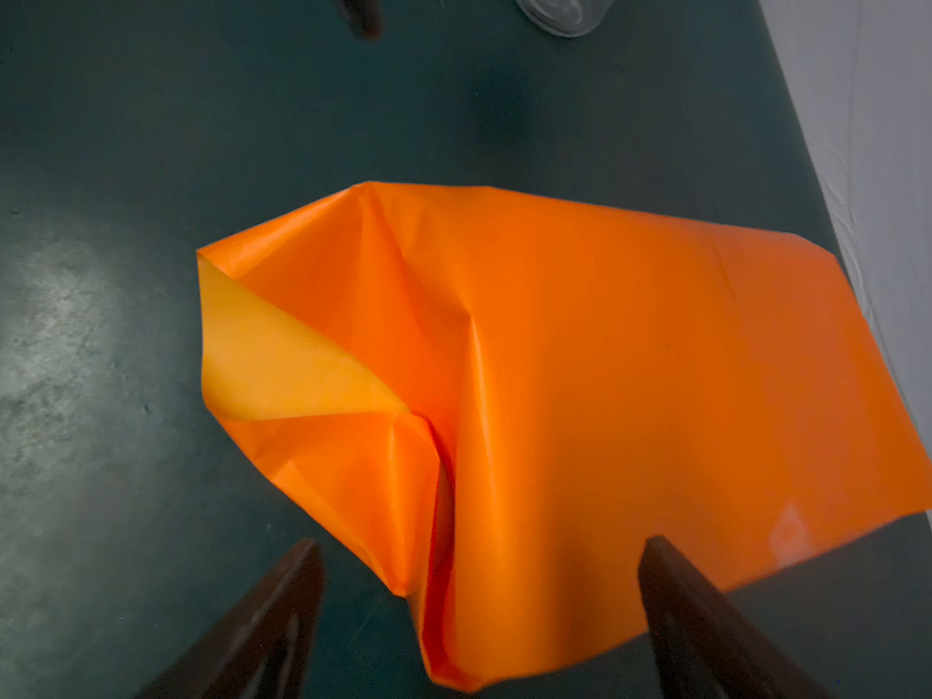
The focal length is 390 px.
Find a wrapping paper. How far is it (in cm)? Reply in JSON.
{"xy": [518, 382], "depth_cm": 12.3}
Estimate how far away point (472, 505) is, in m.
0.112
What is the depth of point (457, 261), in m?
0.130
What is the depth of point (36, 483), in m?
0.135
